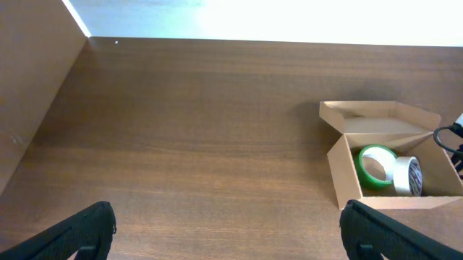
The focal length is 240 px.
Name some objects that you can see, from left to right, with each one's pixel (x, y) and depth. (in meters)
- brown cardboard box: [41, 41]; 0.622 m
- green tape roll: [385, 157]; 0.514 m
- white tape roll: [386, 159]; 0.514 m
- white tape roll: [407, 175]; 0.456 m
- brown cardboard box: [408, 130]; 0.503 m

